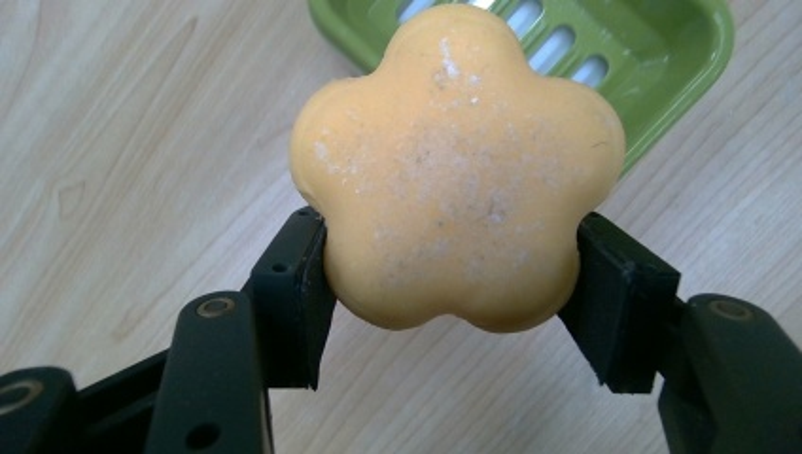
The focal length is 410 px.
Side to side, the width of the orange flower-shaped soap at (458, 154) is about 63 mm.
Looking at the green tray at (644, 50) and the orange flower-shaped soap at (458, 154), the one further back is the green tray.
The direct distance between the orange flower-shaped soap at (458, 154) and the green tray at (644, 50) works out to 115 mm.
